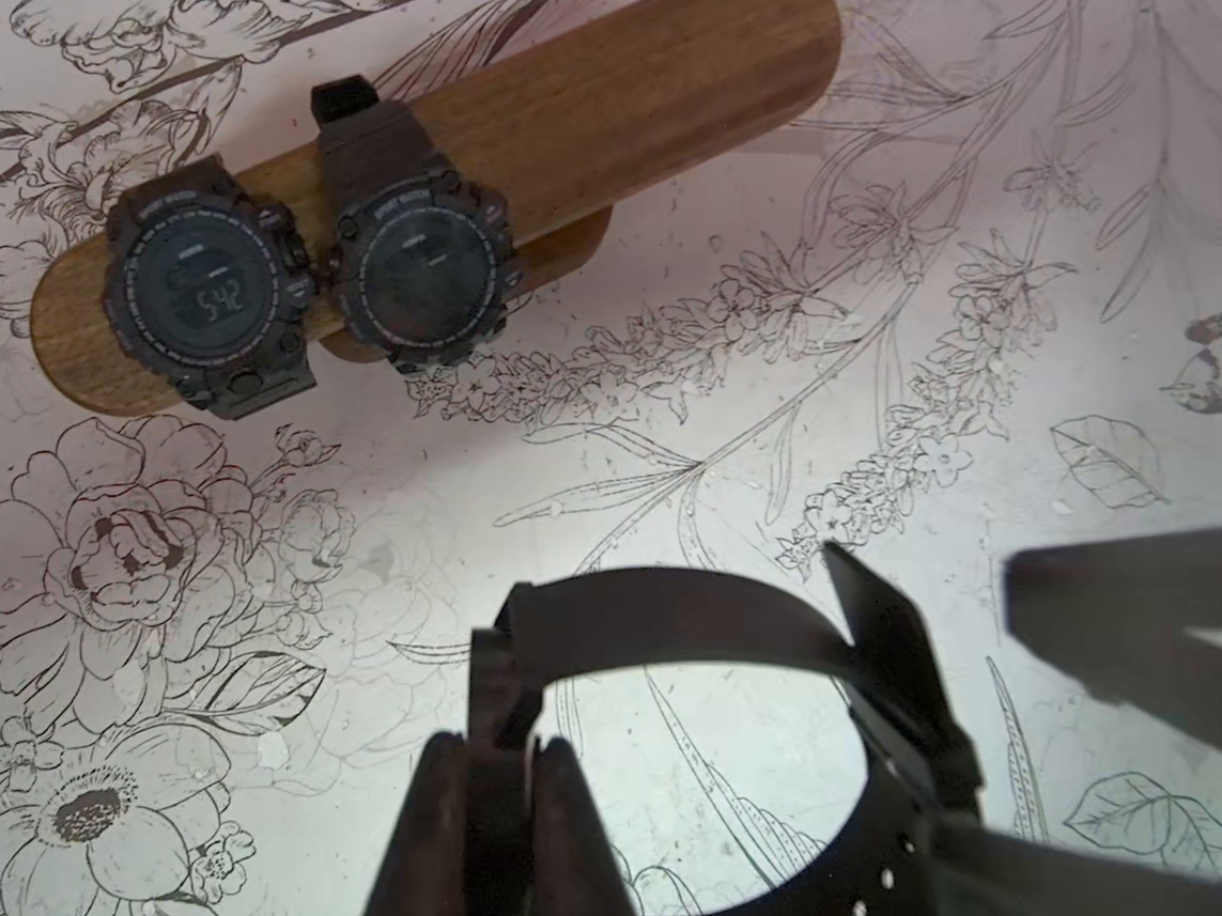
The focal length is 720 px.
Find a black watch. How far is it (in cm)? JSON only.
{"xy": [212, 278], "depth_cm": 18.7}
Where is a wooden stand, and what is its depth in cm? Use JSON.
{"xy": [697, 68], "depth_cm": 21.7}
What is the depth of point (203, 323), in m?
0.188
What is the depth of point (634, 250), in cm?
29.6
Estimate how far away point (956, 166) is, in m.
0.307
